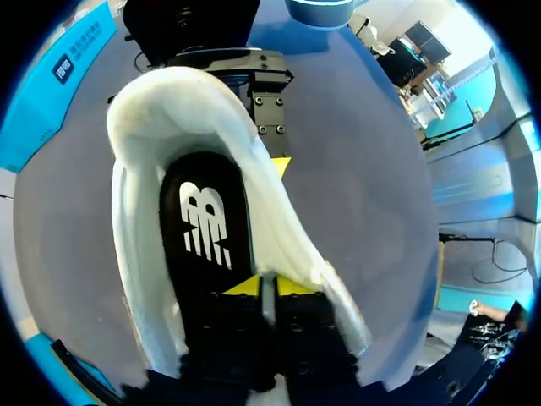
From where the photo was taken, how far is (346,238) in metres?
0.178

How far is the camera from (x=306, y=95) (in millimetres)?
190

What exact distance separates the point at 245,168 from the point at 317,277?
63 millimetres

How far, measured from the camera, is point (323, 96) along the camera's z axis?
0.195 meters

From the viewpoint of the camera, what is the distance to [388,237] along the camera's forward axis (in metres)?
0.190

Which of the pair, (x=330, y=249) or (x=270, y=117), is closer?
(x=270, y=117)

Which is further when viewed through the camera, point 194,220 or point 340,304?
point 194,220

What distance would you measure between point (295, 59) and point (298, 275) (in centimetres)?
27.9

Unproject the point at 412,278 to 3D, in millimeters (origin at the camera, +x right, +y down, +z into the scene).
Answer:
(222, 111, 195)

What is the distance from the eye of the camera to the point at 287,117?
0.592 feet

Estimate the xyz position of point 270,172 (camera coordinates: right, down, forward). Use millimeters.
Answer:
(1, -15, 78)

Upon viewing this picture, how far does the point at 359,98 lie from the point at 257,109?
209mm

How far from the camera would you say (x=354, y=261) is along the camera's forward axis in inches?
6.96

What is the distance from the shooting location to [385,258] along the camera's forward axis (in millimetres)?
186

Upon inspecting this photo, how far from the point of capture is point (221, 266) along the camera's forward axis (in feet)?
0.361

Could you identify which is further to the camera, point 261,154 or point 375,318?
point 375,318

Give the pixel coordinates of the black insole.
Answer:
(207, 229)

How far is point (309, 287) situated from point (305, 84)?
0.763 feet
